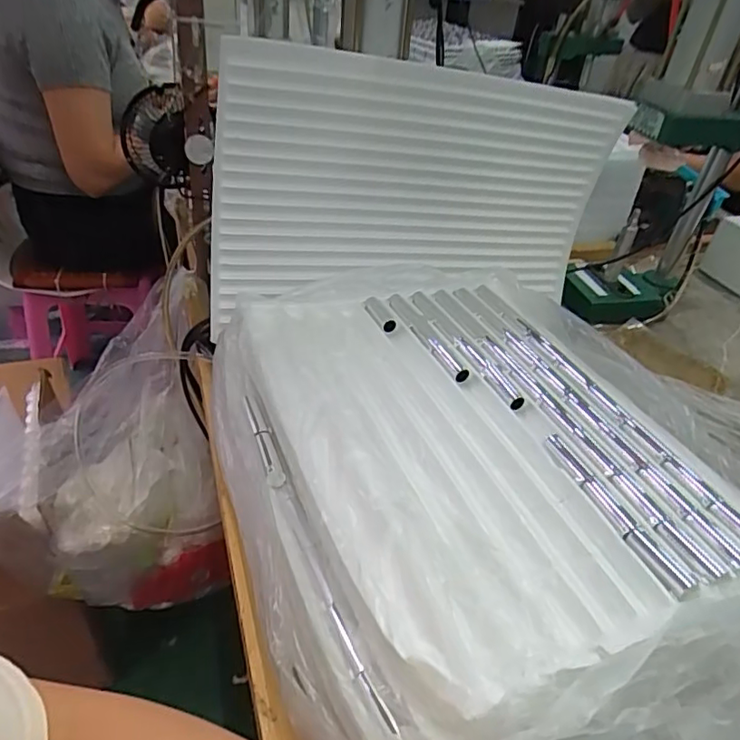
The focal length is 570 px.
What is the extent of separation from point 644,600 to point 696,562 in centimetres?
6.1

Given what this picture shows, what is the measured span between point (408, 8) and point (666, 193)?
0.70 metres

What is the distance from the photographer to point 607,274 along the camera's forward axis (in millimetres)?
880

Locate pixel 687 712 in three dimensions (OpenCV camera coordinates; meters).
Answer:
(0.183, 0.198, 0.329)

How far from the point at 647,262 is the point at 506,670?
87.6 cm

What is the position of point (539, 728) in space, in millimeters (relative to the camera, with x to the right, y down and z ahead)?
(85, 180, 287)

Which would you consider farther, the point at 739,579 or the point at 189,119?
the point at 189,119

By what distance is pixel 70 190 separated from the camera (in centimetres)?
114.2

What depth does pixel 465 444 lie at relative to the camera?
0.47m

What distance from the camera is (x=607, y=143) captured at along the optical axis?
71.3 centimetres

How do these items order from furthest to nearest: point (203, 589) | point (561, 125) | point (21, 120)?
point (21, 120) → point (203, 589) → point (561, 125)

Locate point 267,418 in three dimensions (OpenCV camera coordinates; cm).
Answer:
(-9.0, 4.3, 50.1)

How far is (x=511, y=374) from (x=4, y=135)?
3.756ft

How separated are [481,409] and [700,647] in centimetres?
23.9

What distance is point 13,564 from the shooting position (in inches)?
29.23

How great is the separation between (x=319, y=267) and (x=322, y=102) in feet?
0.61

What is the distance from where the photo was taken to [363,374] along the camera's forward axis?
52.0 centimetres

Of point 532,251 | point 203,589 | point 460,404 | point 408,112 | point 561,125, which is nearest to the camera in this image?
point 460,404

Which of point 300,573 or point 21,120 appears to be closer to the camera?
point 300,573

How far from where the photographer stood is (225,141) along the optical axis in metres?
0.57

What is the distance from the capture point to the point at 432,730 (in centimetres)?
30.6

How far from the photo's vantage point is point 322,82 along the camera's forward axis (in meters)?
0.57

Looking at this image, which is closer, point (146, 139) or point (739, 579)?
point (739, 579)
